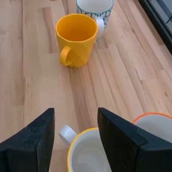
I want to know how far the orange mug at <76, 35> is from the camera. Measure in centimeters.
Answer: About 37.9 cm from the camera.
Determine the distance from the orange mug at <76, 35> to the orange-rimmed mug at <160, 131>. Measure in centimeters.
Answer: Best guess: 26.9 cm.
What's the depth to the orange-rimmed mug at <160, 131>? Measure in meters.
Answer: It's 0.247 m away.
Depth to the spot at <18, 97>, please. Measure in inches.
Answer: Depth: 13.4 in.
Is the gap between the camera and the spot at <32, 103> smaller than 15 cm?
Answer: nope
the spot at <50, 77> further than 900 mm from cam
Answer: nope
